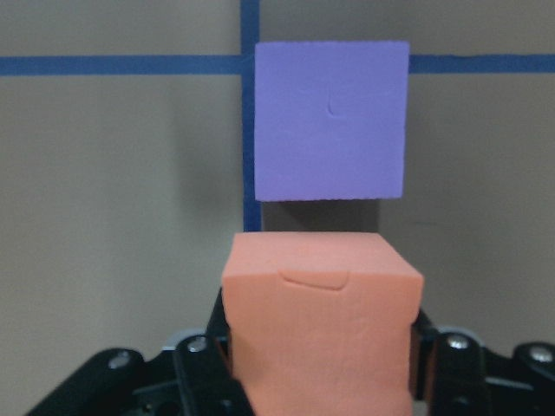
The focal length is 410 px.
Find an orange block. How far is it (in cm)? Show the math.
Position in the image: (321, 305)
Edge pixels: (229, 324), (410, 324)
Span in the image = 410 - 229 = 181 px
True span: about 5.6 cm
Depth = focal length * true span / span in the image = 410 * 5.6 / 181 = 12.7 cm
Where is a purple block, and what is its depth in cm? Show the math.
Position in the image: (330, 97)
Edge pixels: (332, 42), (332, 198)
Span in the image = 198 - 42 = 156 px
True span: about 5.8 cm
Depth = focal length * true span / span in the image = 410 * 5.8 / 156 = 15.2 cm
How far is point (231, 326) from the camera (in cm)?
12.4
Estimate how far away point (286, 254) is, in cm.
13.8
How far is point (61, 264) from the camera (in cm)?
22.4
